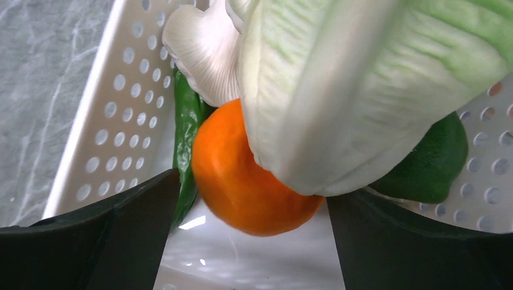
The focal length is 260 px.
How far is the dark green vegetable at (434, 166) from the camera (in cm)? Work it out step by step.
Actual size ≈ 4.8 cm
Endpoints: (401, 198), (466, 136)
Size in the image = sqrt((466 - 401)^2 + (198 - 136)^2) = 90 px
Depth = focal length * actual size / size in the image = 260 * 4.8 / 90 = 13.9 cm
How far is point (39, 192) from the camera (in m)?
0.205
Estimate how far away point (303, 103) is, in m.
0.076
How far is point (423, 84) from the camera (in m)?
0.073
